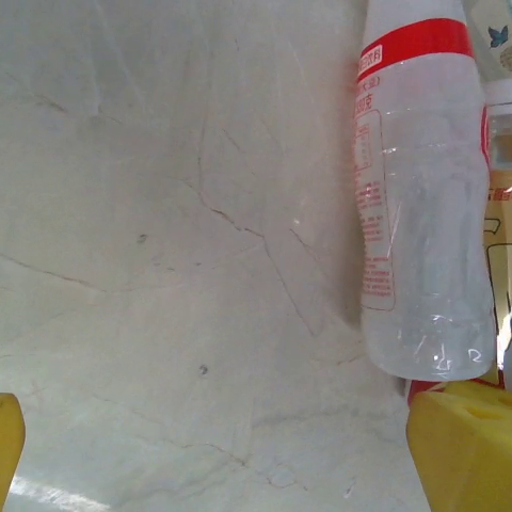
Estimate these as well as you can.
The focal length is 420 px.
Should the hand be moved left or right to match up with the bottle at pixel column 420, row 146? right
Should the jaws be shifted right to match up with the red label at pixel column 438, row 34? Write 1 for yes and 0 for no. 1
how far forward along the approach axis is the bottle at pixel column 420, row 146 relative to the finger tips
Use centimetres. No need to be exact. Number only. 10
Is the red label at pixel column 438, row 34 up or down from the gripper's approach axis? up
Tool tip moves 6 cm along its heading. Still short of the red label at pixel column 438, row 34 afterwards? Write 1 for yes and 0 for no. 1
